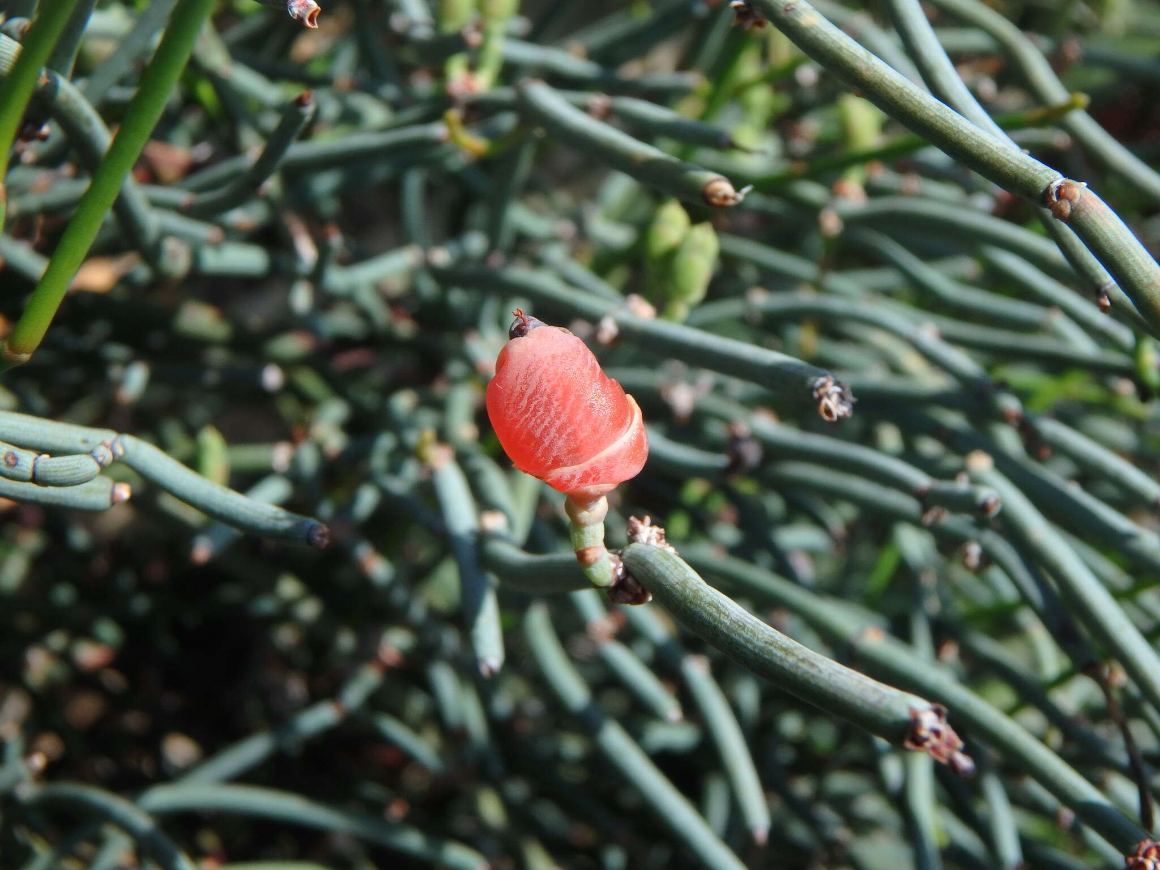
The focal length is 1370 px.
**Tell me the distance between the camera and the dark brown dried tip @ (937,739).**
6.1 cm

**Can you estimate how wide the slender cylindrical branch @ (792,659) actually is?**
0.2 cm

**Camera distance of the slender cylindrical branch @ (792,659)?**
6.4 cm

